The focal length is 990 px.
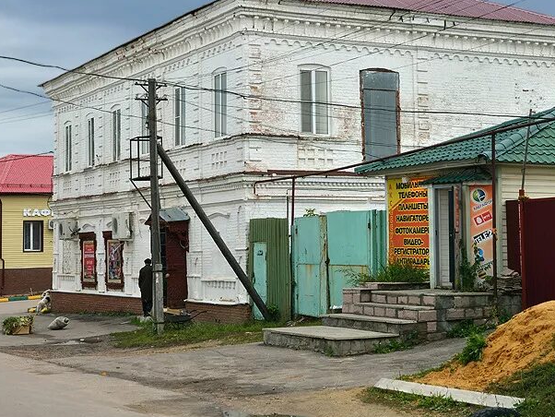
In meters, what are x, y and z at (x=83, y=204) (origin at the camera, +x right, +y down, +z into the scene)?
(-6.80, -0.15, 34.77)

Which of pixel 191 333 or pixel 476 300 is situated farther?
pixel 191 333

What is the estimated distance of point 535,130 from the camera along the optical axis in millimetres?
19188

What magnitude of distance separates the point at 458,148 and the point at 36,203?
35449 mm

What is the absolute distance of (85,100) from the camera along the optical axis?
3445cm

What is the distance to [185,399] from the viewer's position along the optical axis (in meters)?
13.5

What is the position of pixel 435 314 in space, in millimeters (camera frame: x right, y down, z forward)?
(2756, 1837, 17495)

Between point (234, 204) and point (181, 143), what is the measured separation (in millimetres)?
3807

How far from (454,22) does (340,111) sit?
14.3ft

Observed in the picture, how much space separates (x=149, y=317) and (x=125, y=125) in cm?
779

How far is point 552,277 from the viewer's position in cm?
1680

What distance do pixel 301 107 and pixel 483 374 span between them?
1422 centimetres

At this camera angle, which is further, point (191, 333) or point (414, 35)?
point (414, 35)

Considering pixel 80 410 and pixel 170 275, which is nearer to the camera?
pixel 80 410

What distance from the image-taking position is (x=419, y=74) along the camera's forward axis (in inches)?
1055

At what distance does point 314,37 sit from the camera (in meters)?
25.5

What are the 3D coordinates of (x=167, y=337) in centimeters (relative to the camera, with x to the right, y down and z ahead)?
(-244, 285, 2217)

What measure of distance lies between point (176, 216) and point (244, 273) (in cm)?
472

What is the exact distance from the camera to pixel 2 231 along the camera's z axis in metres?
49.8

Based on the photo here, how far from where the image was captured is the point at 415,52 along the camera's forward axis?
2680 cm

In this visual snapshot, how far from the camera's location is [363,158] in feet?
85.5

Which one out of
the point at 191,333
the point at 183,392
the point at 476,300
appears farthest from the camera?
the point at 191,333

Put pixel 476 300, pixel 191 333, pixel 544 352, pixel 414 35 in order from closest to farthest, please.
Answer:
pixel 544 352
pixel 476 300
pixel 191 333
pixel 414 35
